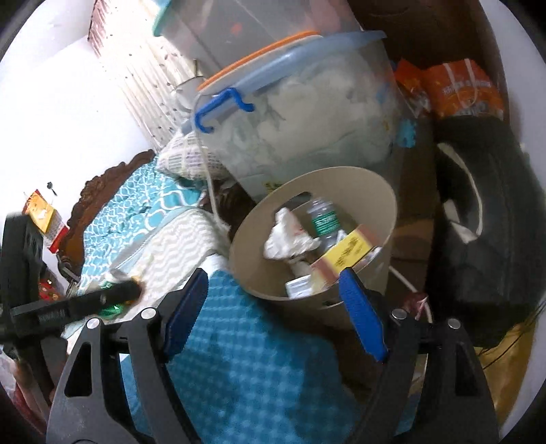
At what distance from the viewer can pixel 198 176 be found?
0.583m

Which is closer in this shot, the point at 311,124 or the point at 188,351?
the point at 188,351

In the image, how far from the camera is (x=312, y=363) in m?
0.124

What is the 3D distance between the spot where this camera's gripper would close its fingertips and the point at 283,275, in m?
0.209

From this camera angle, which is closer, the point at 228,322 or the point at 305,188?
the point at 228,322

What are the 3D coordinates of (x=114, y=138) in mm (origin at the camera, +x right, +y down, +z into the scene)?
(-1818, -940, 1767)

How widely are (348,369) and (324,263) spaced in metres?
0.211

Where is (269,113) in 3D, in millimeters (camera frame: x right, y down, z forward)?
(-7, -175, 315)

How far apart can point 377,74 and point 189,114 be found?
1.410ft

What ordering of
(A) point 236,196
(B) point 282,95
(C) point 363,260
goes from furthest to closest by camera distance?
(A) point 236,196, (B) point 282,95, (C) point 363,260

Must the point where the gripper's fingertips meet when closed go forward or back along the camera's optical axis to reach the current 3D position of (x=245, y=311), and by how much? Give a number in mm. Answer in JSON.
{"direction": "forward", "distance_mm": 43}

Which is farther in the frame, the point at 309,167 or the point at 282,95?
the point at 309,167

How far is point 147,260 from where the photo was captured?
1.326 feet

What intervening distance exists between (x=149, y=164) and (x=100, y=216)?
79.3cm

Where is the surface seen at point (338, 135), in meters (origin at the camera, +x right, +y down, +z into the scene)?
(0.100, -0.131, 0.297)

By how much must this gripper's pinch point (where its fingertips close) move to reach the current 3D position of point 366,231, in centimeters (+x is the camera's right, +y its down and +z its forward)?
(8.0, -2.7, 4.4)

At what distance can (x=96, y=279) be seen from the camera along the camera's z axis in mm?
695

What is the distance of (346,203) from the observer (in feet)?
1.005

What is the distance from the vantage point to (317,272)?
0.175 meters

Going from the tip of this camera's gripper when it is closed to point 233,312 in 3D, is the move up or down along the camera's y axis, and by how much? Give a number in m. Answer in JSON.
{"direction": "down", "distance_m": 0.048}

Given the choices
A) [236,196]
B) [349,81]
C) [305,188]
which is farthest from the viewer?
[236,196]

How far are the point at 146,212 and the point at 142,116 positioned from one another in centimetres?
157.3

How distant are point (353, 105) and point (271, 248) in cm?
24.2

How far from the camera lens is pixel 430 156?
48.7 centimetres

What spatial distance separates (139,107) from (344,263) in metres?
2.490

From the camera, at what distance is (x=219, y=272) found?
0.763ft

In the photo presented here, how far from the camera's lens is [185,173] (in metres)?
0.591
